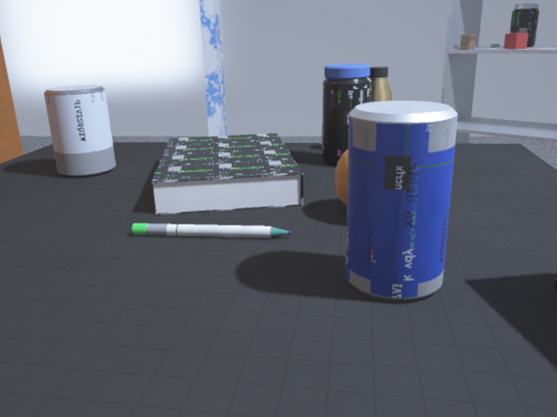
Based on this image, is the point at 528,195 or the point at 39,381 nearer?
the point at 39,381

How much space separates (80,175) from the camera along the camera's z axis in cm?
63.6

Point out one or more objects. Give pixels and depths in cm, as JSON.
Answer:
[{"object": "pen", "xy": [208, 230], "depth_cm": 43.7}, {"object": "book", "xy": [227, 175], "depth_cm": 50.7}, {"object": "jar", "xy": [338, 104], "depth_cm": 62.6}, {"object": "can", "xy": [398, 197], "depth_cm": 30.3}]

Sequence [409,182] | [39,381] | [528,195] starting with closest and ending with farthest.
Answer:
[39,381], [409,182], [528,195]

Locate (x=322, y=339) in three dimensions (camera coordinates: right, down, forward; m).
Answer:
(0.026, 0.076, 0.292)

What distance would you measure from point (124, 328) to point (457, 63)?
151.5cm

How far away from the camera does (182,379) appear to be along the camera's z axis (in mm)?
261

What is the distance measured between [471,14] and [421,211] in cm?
149.9

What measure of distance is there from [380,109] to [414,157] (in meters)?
0.039

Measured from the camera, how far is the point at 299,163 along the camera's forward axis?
683 millimetres

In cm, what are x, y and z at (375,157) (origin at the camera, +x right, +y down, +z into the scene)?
(5.8, -3.1, 30.1)

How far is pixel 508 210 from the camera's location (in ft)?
1.594

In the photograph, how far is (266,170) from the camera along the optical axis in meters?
0.522

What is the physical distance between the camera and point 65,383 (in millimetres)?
260

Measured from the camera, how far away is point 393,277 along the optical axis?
321 millimetres

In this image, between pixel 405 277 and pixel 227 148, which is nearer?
pixel 405 277

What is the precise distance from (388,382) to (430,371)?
0.081 feet

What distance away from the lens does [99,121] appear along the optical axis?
0.632 m
